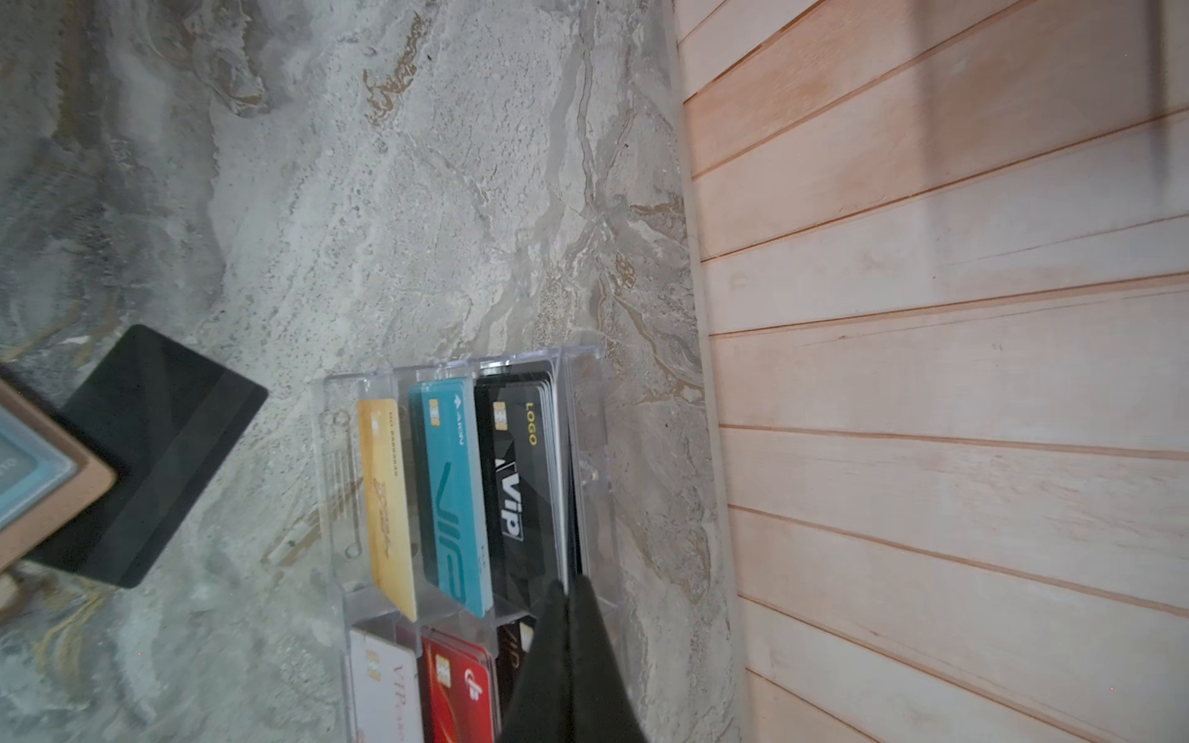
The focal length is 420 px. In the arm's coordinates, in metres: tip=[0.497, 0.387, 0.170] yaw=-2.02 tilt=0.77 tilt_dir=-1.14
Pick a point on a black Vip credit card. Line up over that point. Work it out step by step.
Black Vip credit card: at (514, 400)
Going straight down, the gripper lands at: (443, 516)
Error right in the picture ≈ 0.018 m
Error up in the picture ≈ 0.044 m
Picture right, in the arm's axes = (cos(yaw), sin(yaw)) = (cos(-2.02), sin(-2.02)) = (-0.434, -0.901)
Picture up, in the arm's axes = (-sin(yaw), cos(yaw)) = (0.901, -0.434)
Move = error right × picture right + error up × picture up = 0.018 × (-0.434, -0.901) + 0.044 × (0.901, -0.434) = (0.032, -0.035) m
New position = tip + move = (0.497, 0.387) + (0.032, -0.035) = (0.529, 0.352) m
Length of the move = √(0.032² + (-0.035)²) = 0.047 m
Lined up before the move (within 0.02 m)? 0.047 ≥ 0.02, so no
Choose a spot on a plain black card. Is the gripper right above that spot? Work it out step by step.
Plain black card: at (158, 411)
Going straight down, the gripper lands at: (443, 516)
Error right in the picture ≈ -0.102 m
Error up in the picture ≈ 0.041 m
Picture right, in the arm's axes = (cos(yaw), sin(yaw)) = (cos(-2.02), sin(-2.02)) = (-0.434, -0.901)
Picture up, in the arm's axes = (-sin(yaw), cos(yaw)) = (0.901, -0.434)
Move = error right × picture right + error up × picture up = -0.102 × (-0.434, -0.901) + 0.041 × (0.901, -0.434) = (0.081, 0.074) m
New position = tip + move = (0.497, 0.387) + (0.081, 0.074) = (0.578, 0.461) m
Length of the move = √(0.081² + 0.074²) = 0.110 m
Lined up (within 0.02 m)? 0.110 ≥ 0.02, so no
